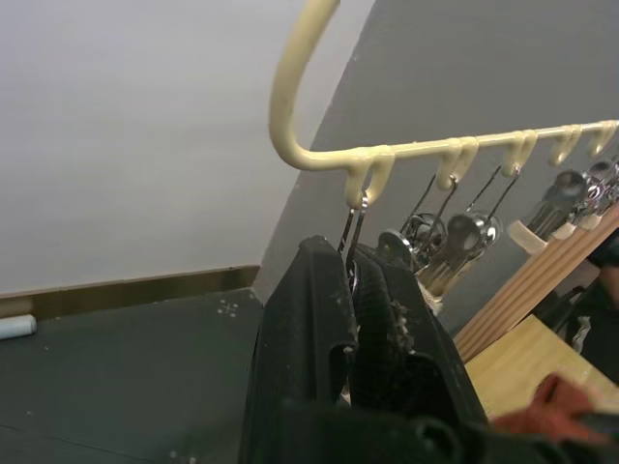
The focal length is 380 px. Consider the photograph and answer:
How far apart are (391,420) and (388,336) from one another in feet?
0.06

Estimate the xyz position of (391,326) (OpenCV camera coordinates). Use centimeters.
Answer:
(1.5, 1.7, 6.8)

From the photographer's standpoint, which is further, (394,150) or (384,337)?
(394,150)

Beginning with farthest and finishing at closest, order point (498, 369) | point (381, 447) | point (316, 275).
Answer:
point (498, 369)
point (316, 275)
point (381, 447)

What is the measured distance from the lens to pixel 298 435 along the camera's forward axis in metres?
0.05

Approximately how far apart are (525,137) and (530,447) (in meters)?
0.13

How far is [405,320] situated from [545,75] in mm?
701

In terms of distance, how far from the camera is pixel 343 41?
860mm

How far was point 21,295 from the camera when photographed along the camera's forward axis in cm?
82.5

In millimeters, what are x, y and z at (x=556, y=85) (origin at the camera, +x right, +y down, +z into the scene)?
(394, -234, 593)

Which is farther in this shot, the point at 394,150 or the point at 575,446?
the point at 394,150

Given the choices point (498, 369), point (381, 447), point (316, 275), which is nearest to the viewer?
point (381, 447)

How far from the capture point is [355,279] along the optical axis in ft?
0.27

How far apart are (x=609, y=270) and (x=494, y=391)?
60.9 centimetres

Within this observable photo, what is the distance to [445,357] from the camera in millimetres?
64

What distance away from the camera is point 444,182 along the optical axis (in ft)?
0.42

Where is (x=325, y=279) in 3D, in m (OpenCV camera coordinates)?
(0.003, 0.009, 0.072)

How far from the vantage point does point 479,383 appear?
400 millimetres

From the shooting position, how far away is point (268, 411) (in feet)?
0.20

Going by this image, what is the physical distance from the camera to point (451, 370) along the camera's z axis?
6.3 centimetres

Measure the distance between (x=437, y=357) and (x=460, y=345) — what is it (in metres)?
0.46

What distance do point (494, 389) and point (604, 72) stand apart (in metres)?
0.48
